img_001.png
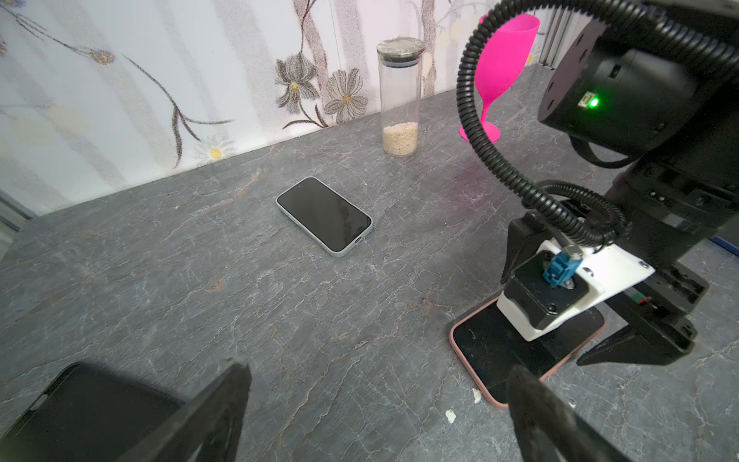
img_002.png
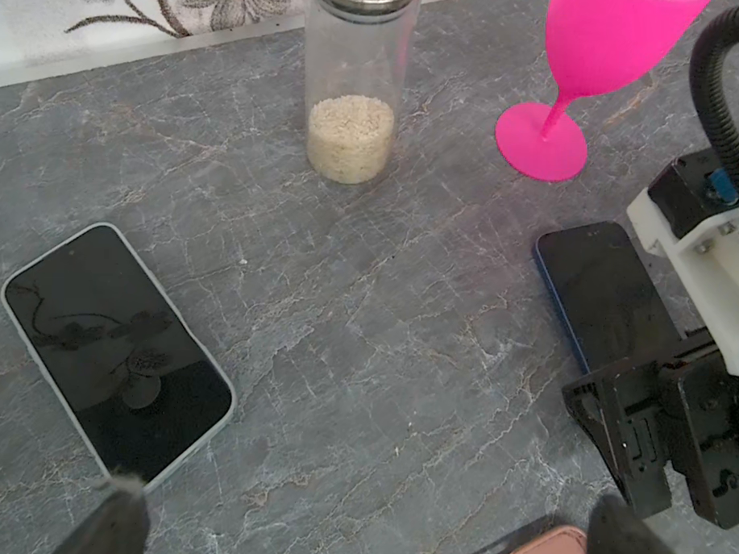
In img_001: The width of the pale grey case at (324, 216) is 8 cm.
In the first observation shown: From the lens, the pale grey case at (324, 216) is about 37 cm away.
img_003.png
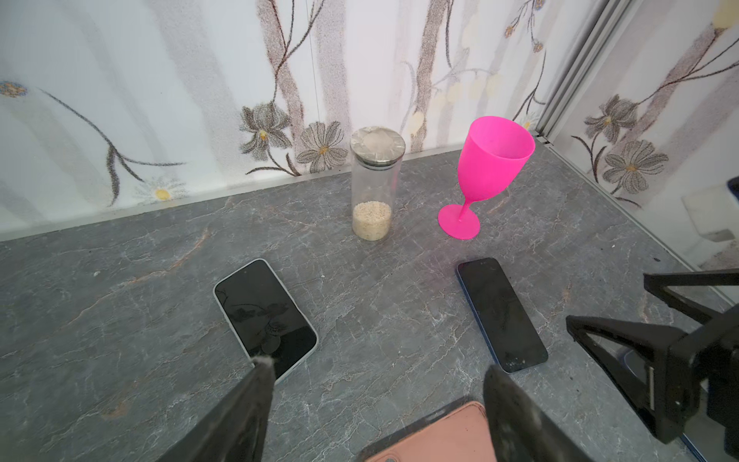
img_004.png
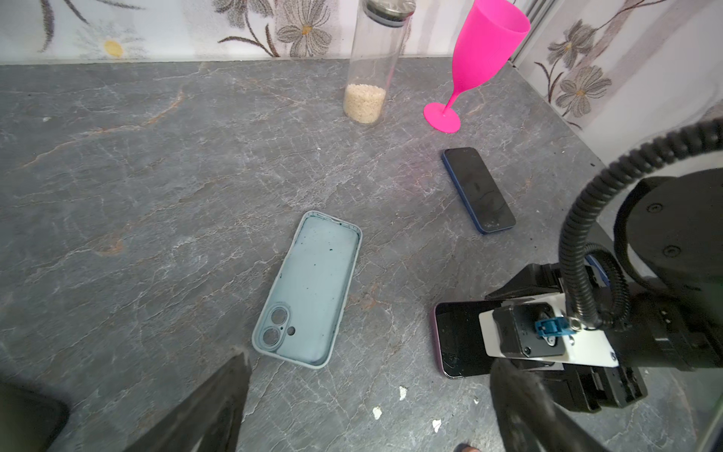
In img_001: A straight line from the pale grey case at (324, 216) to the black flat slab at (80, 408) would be 29 cm long.
